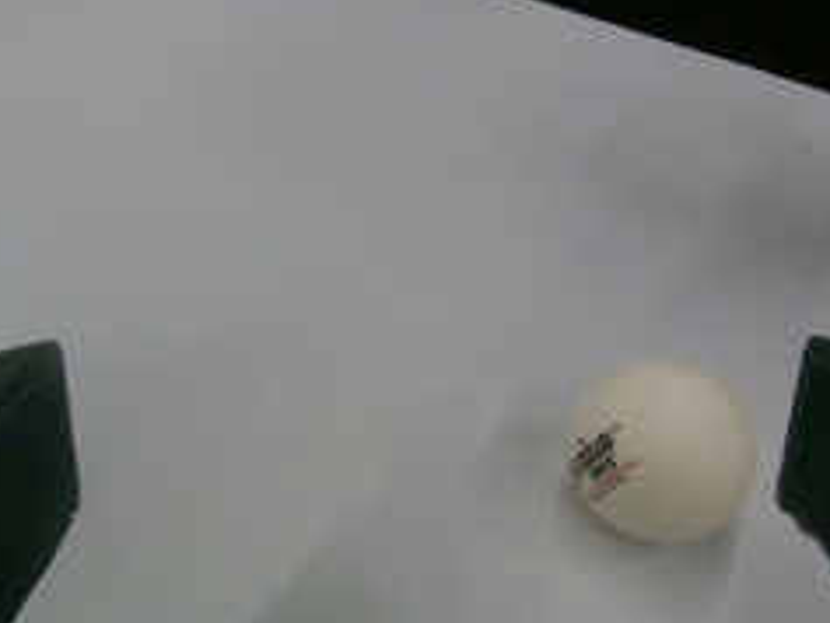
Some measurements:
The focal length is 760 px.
the ball width, estimated	3.8 cm.
depth at the ball	15.4 cm.
